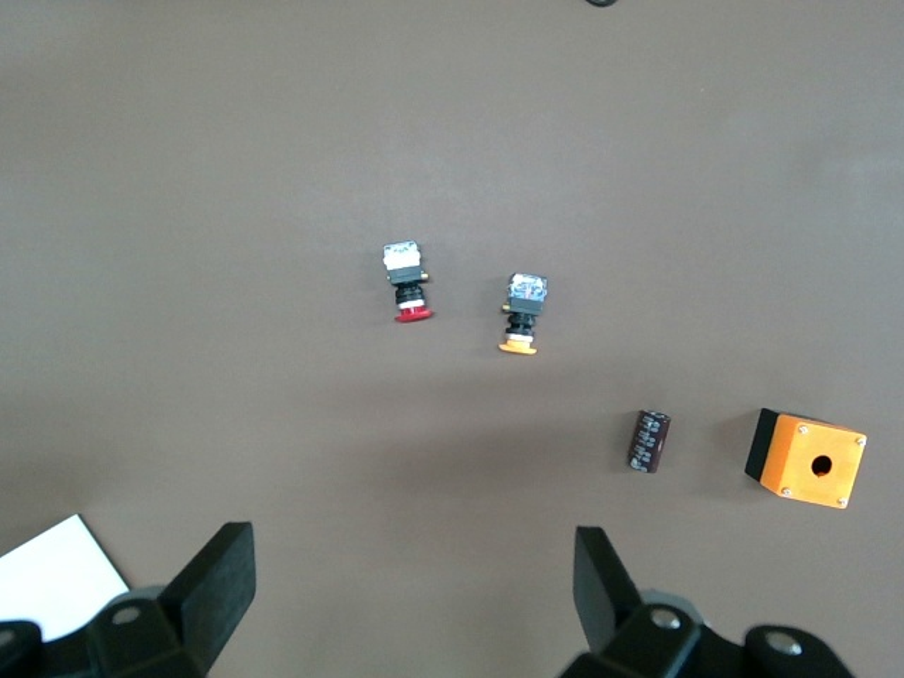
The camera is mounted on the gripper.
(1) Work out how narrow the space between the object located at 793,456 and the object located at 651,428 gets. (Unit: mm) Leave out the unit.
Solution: 101
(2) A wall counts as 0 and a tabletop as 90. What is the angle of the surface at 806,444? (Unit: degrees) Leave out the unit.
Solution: 82
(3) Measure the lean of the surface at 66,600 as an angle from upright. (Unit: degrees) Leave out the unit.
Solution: 10
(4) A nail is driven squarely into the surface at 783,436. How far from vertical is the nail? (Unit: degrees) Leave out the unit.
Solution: 89
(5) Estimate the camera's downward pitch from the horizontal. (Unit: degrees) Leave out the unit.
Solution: 84
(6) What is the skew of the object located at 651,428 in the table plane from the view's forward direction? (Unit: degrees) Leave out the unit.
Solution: 10
